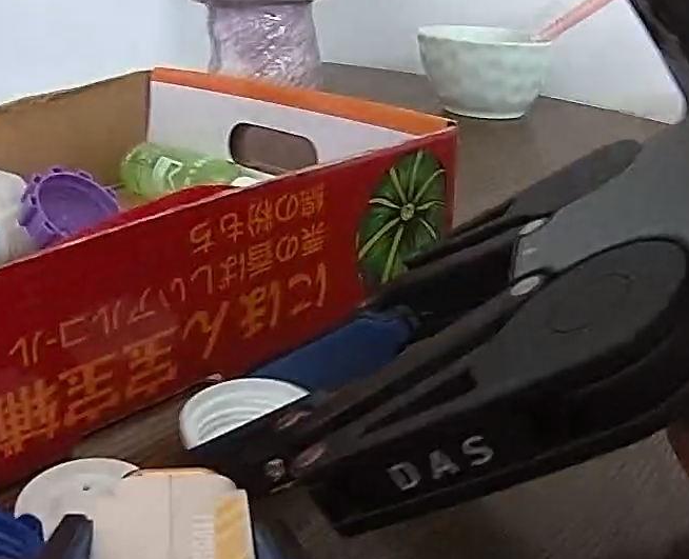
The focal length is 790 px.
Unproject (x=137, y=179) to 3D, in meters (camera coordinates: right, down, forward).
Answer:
(-0.118, -0.059, 0.441)

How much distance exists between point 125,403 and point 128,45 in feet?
3.738

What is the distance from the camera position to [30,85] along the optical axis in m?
1.489

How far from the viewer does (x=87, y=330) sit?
219 millimetres

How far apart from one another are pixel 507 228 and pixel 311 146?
0.614 feet

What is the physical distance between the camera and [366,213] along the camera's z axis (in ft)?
0.983

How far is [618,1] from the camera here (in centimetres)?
69.3

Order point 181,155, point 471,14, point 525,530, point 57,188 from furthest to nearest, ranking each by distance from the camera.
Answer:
1. point 471,14
2. point 181,155
3. point 57,188
4. point 525,530

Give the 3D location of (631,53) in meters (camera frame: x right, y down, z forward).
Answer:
(0.283, -0.216, 0.704)

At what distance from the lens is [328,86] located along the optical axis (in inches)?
30.56

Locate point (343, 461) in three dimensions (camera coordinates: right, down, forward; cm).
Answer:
(0.0, 3.5, 14.9)

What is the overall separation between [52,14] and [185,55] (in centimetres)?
39.8

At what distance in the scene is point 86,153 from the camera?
0.447 metres

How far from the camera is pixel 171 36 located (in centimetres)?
117.4

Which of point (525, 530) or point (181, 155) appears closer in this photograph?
point (525, 530)

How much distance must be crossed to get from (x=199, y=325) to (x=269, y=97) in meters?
0.193

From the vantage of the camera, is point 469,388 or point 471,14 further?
point 471,14

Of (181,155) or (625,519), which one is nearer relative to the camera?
(625,519)

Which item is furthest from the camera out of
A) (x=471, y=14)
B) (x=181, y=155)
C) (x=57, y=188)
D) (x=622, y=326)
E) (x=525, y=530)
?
(x=471, y=14)

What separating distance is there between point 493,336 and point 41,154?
34.7cm

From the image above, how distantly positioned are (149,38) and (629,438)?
120.8cm

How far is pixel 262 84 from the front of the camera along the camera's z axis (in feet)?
1.355

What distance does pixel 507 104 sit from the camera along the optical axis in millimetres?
653
